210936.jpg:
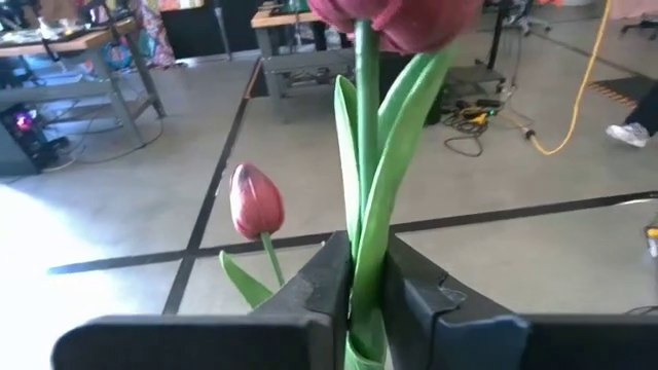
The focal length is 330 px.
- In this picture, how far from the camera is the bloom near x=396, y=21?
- 7.7 cm
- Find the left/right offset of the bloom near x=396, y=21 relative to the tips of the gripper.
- right by 0.5 cm
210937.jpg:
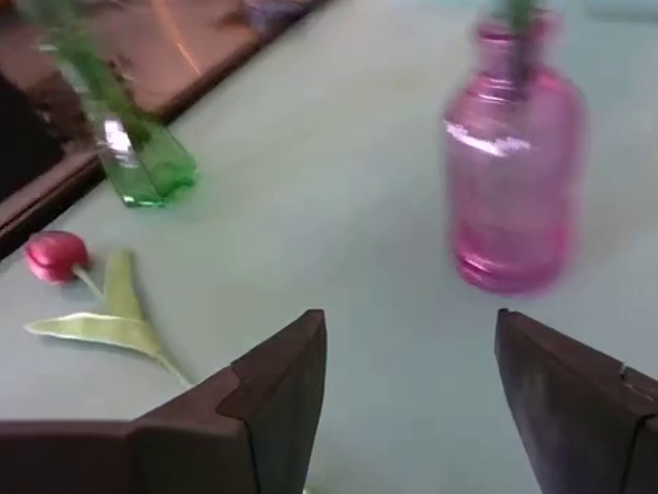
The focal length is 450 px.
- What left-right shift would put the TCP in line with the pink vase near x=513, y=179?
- right by 4.9 cm
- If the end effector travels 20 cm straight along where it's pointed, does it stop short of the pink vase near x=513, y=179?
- nope
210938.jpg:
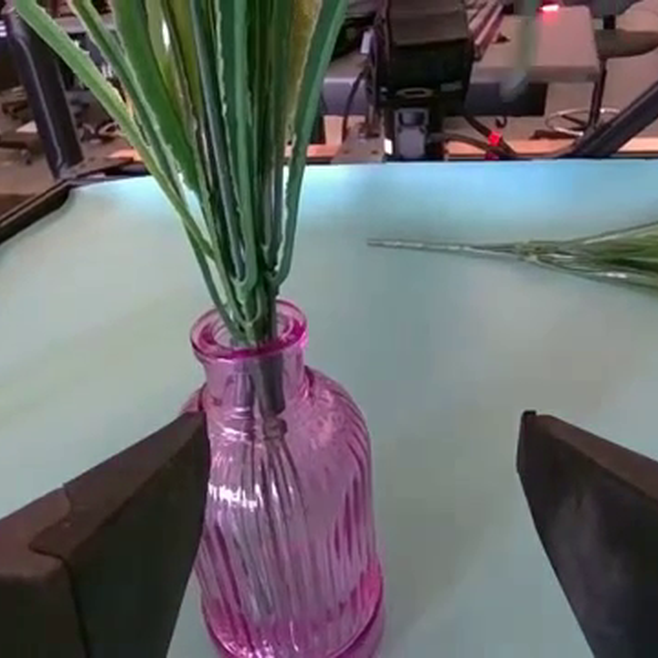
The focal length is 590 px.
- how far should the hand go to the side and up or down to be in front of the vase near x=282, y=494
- left by 1.9 cm; down by 3.7 cm
